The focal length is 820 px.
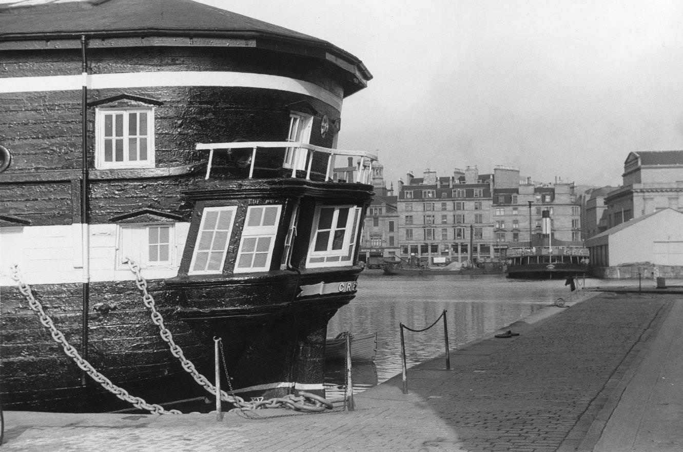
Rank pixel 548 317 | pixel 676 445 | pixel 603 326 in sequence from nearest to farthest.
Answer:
pixel 676 445 → pixel 603 326 → pixel 548 317

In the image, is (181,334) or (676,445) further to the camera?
(181,334)

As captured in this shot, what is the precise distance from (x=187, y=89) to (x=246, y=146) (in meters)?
1.27

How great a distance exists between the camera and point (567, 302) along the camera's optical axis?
39.4 metres

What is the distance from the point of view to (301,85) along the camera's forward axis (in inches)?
519

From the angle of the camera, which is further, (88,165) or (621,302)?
(621,302)

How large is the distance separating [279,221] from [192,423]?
10.1 ft

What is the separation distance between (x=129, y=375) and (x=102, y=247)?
6.27 ft

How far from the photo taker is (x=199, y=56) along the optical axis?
39.8 ft

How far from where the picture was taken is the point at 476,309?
42.7m

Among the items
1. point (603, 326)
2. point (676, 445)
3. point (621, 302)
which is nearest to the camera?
point (676, 445)

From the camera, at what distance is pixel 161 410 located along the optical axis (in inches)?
463

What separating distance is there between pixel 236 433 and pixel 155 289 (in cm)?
310

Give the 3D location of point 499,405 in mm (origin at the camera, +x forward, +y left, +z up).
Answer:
(11289, -2174, -2478)

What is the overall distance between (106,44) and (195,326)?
4.28 meters

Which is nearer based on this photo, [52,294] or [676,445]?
[676,445]

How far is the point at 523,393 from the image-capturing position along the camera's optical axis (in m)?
12.3

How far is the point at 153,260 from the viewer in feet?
39.5

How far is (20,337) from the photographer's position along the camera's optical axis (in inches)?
468

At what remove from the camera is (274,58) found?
41.6 ft

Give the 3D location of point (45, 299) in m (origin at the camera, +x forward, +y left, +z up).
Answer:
(11.92, 4.31, -1.08)

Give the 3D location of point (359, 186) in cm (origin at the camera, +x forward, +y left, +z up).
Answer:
(1307, -29, 63)

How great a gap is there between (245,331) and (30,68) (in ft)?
16.4
